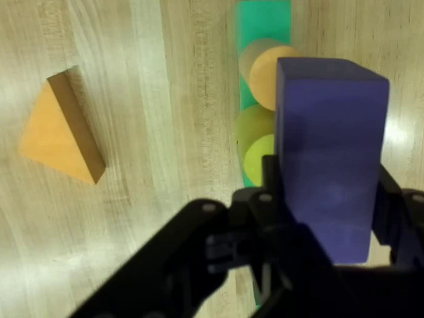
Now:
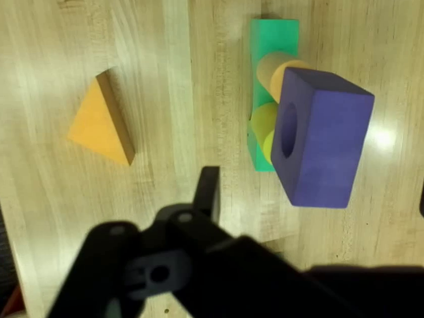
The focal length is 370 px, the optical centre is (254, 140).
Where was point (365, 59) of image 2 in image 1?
[375, 48]
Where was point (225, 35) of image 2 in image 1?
[206, 24]
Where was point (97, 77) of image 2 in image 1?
[49, 79]
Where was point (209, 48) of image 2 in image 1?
[186, 40]
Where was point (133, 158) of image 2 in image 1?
[103, 173]
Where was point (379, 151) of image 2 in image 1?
[394, 156]
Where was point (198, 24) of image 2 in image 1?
[171, 12]
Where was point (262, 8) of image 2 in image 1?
out of view
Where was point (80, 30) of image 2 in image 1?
[30, 23]
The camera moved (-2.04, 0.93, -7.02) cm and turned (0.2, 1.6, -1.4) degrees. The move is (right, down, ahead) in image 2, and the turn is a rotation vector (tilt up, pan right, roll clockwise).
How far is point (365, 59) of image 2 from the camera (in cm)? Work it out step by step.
In image 1: (375, 48)
Lens distortion: small
Corrected for the turn = (375, 48) rotated by (-0.2, -1.6, 1.4) degrees = (366, 53)
Disparity in y = 53 - 59 = -6 px, too small to triangulate
Depth: about 44.5 cm
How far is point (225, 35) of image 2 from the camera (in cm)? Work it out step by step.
In image 1: (206, 24)
Lens distortion: small
Corrected for the turn = (206, 24) rotated by (-0.2, -1.6, 1.4) degrees = (198, 24)
Disparity in x = 198 - 225 = -27 px
Pixels from centre = 198 - 254 = -56 px
Depth = (focal length * move right - pixels from centre * move ahead) / disparity = (370 * (-2.04) - (-56) * (-7.02)) / (-27) = (-754.8 - 393.12) / (-27) = -1147.92 / (-27) = 42.5 cm
